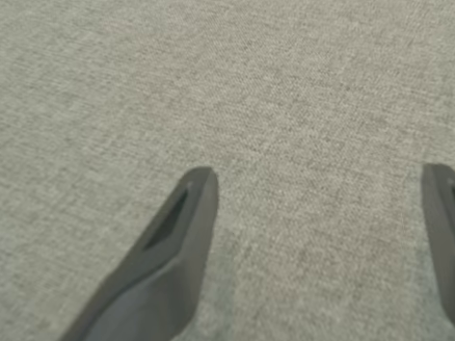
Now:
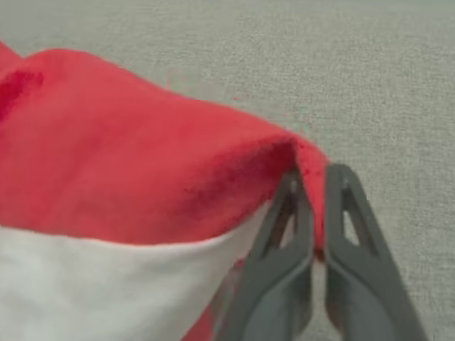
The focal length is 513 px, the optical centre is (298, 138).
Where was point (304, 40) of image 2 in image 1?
out of view
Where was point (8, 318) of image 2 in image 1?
out of view
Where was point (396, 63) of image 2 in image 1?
out of view
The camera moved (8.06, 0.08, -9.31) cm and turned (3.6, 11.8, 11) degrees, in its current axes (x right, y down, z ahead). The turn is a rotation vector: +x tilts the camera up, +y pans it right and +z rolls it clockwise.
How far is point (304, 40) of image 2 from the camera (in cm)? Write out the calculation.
Same point in image 1: out of view, so can't triangulate
Estimated depth ≈ 32.9 cm
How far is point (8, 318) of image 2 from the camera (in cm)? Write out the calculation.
Same point in image 1: out of view, so can't triangulate
Estimated depth ≈ 13.7 cm
